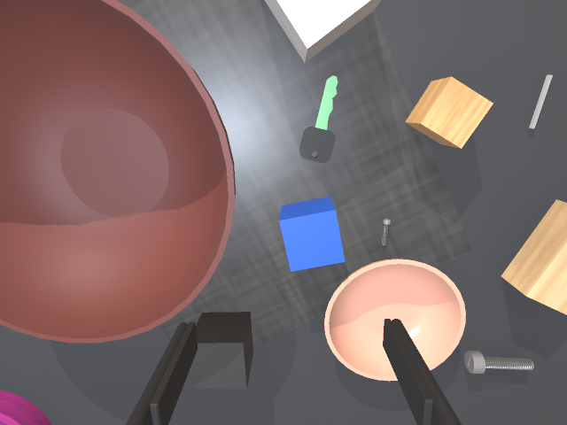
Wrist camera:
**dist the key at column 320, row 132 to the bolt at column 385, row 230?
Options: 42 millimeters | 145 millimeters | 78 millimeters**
78 millimeters

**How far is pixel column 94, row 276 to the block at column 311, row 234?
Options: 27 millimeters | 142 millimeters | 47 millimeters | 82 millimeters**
142 millimeters

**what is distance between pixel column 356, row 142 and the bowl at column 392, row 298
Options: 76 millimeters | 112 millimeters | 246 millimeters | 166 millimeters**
112 millimeters

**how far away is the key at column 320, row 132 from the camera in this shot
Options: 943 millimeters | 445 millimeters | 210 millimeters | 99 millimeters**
210 millimeters

